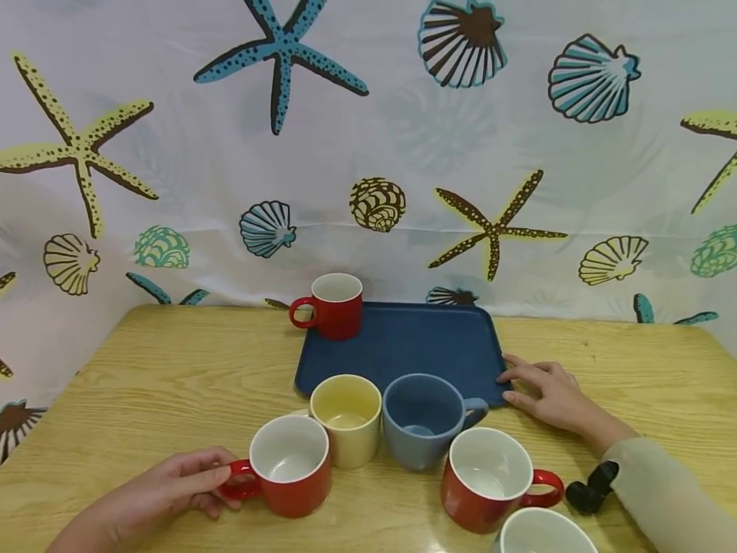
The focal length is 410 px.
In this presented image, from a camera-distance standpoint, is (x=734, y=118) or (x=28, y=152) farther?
(x=734, y=118)

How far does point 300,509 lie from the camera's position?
0.436 meters

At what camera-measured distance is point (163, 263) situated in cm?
62.1

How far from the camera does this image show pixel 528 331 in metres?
0.670

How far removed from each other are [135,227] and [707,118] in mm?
765

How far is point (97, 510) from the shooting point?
0.363 m

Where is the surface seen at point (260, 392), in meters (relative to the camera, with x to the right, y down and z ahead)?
(-0.153, 0.182, 0.576)

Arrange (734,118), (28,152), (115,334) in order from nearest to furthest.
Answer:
(28,152), (734,118), (115,334)

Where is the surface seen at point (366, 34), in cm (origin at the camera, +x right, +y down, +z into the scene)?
(-0.3, -29.3, 44.3)

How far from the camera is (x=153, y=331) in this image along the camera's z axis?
68.1 centimetres

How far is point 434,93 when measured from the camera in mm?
477

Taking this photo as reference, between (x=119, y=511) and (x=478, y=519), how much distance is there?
1.151ft

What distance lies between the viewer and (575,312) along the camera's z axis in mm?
701

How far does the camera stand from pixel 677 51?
436 mm

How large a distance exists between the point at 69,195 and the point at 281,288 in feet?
1.098

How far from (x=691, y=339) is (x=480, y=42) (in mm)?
609

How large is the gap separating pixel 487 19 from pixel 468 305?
0.460 m

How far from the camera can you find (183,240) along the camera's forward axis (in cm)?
63.6

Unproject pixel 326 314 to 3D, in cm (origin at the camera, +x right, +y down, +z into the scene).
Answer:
(-6.6, 6.6, 63.9)

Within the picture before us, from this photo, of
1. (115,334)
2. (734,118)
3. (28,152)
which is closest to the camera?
(28,152)

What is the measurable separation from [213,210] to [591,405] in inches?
22.61

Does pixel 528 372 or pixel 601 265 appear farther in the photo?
pixel 601 265

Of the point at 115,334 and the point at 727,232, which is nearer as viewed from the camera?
the point at 727,232
